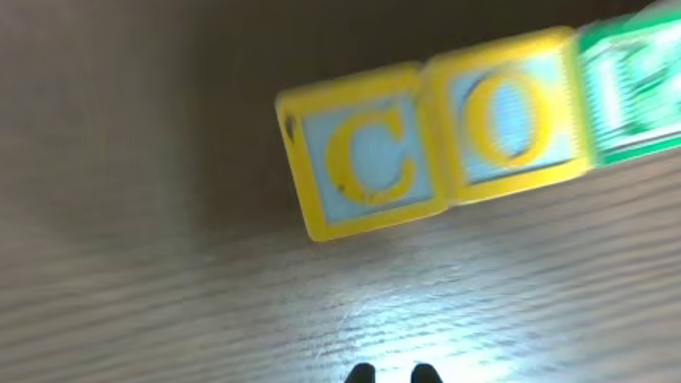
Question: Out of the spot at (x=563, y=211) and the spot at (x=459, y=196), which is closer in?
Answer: The spot at (x=459, y=196).

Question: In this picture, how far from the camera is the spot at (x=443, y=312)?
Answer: 13.4 cm.

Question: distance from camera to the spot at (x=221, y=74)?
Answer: 12.9 cm.

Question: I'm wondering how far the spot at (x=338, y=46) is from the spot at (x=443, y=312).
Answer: 7.4 cm.

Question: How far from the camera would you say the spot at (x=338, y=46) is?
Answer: 12.8 cm.

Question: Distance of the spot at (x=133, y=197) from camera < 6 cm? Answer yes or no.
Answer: No.

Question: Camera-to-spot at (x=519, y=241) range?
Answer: 13.1 cm.

